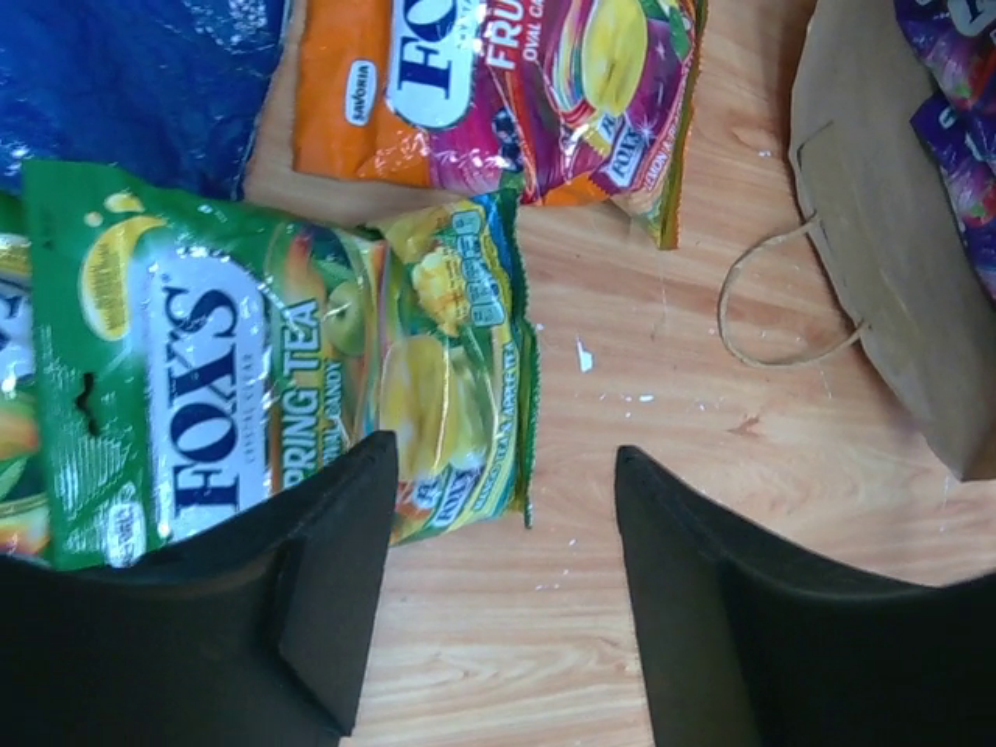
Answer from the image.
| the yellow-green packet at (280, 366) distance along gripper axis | 4cm |
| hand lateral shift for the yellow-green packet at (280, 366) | 7cm to the left |
